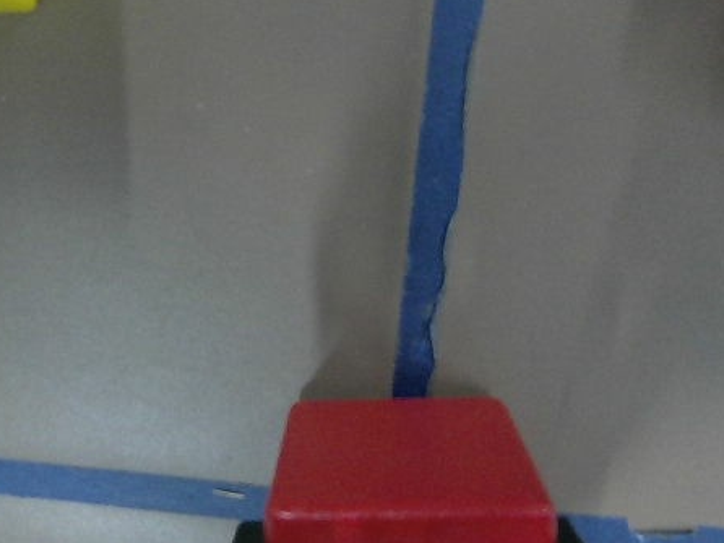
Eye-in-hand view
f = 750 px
Question: Work out how far the spot at pixel <448, 67> is from the camera's viewpoint.
A: 162.1 cm
B: 74.1 cm
C: 33.8 cm
D: 15.5 cm
Answer: D

Question: Estimate the distance from the camera to the spot at pixel <135, 522>.
A: 38.4 cm
B: 18.3 cm
Answer: B

Question: What's the as-the-crow-flies distance from the spot at pixel <588, 201> to the spot at pixel <448, 67>?
A: 4.1 cm
B: 2.3 cm
Answer: A

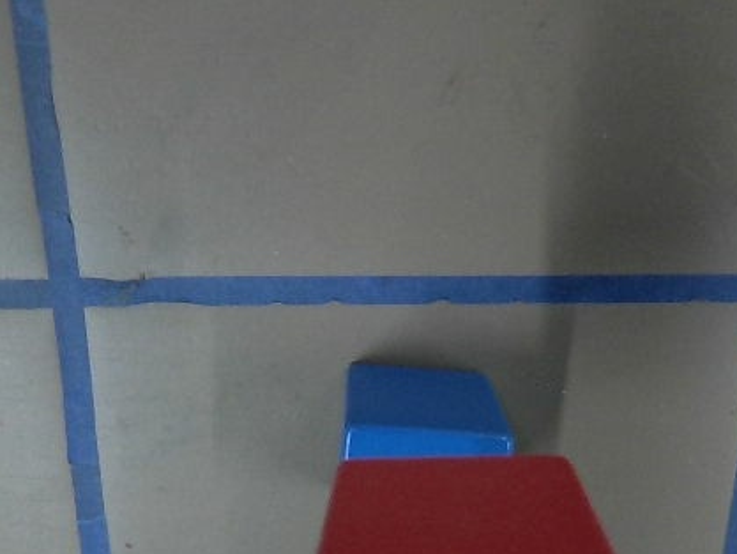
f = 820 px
Question: Work out how far the spot at pixel <32, 142> is from the camera's viewpoint.
A: 25.9 cm
B: 54.8 cm
C: 244.6 cm
D: 115.7 cm
Answer: A

Question: Estimate the distance from the camera to the spot at pixel <202, 471>.
A: 49.0 cm
B: 17.1 cm
C: 28.9 cm
D: 82.9 cm
Answer: C

Question: What's the as-the-crow-flies distance from the spot at pixel <202, 471> to the spot at pixel <538, 452>?
A: 21.2 cm
B: 6.8 cm
C: 12.0 cm
D: 37.4 cm
Answer: C

